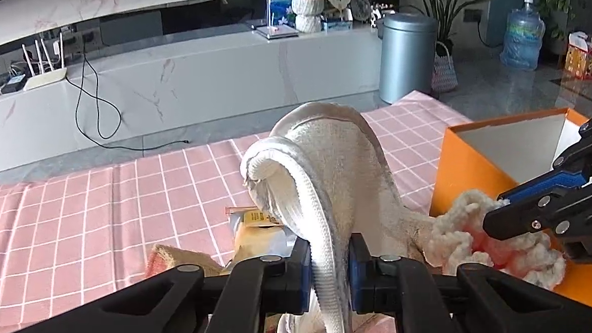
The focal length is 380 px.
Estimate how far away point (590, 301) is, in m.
0.209
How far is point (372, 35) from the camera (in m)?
1.716
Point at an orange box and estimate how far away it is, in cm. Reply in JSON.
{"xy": [479, 160], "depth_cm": 31.1}
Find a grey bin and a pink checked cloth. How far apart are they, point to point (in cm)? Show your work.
Grey bin: at (409, 35), depth ~ 153.8 cm
Pink checked cloth: at (21, 254), depth ~ 32.6 cm
Gap across the image ~ 93.8 cm
Depth gap = 153.8 - 32.6 = 121.2 cm
Distance = sqrt(gap across the image**2 + depth gap**2) = sqrt(93.8**2 + 121.2**2) = 153.3 cm
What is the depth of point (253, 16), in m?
1.684
